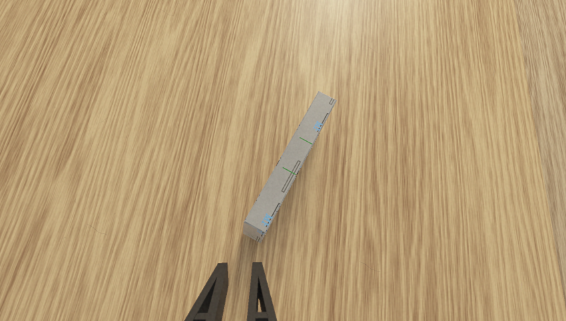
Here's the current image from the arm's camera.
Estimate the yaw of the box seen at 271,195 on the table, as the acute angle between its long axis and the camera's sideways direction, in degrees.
Around 62°

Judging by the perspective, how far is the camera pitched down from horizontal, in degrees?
Around 69°

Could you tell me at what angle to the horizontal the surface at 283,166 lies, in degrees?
Around 0°

